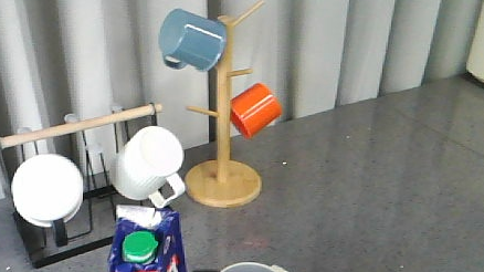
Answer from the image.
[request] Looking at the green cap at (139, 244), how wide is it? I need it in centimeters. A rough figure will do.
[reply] About 3 centimeters across.
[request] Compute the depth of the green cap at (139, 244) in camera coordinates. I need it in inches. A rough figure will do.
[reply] That's 20 inches.
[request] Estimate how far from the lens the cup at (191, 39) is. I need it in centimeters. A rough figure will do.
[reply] I'd say 74 centimeters.
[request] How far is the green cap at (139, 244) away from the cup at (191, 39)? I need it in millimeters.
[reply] approx 341 millimeters
